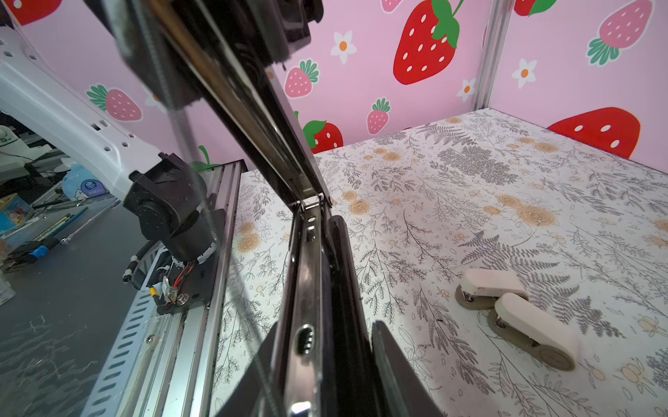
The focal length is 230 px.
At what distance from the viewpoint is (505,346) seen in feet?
0.76

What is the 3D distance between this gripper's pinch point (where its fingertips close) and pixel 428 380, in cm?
19.1

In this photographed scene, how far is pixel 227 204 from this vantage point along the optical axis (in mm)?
496

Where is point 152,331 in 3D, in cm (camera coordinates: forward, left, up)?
(30.0, 22.8, -15.5)

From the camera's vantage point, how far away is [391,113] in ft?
2.22

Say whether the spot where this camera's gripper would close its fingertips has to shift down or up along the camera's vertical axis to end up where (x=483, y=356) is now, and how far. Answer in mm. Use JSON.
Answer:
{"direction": "down", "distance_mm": 91}

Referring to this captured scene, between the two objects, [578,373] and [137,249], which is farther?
[137,249]

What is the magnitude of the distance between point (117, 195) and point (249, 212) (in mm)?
208

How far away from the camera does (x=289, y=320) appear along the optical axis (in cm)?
7.6

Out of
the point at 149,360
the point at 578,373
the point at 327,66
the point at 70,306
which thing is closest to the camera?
the point at 578,373

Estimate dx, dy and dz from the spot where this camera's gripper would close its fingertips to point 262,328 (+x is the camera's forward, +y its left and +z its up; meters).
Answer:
(0.190, 0.082, -0.092)

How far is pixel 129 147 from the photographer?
0.29 meters

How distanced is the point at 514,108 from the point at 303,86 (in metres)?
0.56

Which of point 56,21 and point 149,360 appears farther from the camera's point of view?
point 56,21

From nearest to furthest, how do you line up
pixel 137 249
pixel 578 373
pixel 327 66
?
pixel 578 373 → pixel 137 249 → pixel 327 66

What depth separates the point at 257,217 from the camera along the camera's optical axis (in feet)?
1.48

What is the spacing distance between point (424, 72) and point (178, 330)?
74.2cm

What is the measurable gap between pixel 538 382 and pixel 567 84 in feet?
1.93

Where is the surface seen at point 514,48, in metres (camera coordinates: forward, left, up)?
(0.589, -0.466, 0.364)

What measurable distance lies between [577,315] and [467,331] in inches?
4.50

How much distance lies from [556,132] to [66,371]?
94.7 centimetres

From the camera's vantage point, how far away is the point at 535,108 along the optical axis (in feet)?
1.88

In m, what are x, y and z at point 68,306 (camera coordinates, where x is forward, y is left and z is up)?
(0.353, 0.397, -0.147)

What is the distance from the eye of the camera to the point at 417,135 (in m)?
0.60

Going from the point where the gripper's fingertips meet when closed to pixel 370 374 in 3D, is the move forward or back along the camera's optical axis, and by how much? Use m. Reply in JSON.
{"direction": "back", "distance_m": 0.023}

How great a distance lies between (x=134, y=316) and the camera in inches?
12.70
